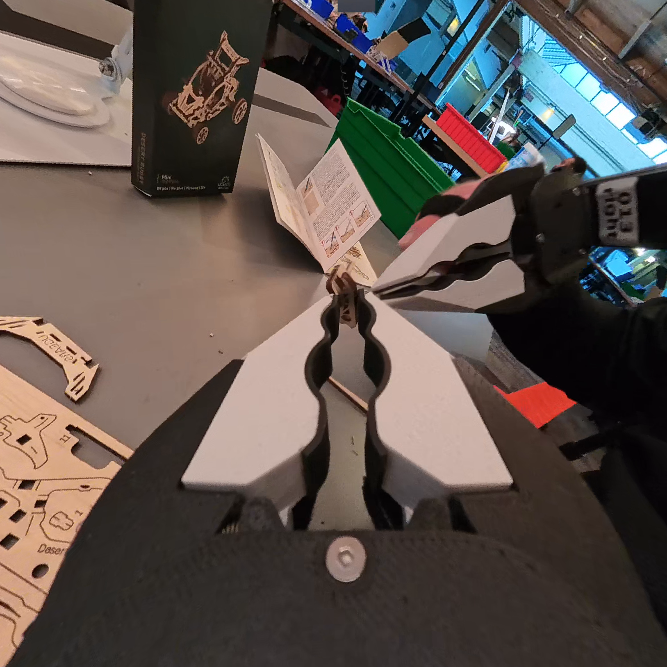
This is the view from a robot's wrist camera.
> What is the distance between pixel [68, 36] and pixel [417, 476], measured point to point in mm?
555 millimeters
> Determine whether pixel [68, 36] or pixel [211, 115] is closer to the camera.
pixel [211, 115]
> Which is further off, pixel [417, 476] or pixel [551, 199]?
pixel [551, 199]
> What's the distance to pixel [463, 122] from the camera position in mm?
1640 millimeters
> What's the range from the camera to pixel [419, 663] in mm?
40 millimeters
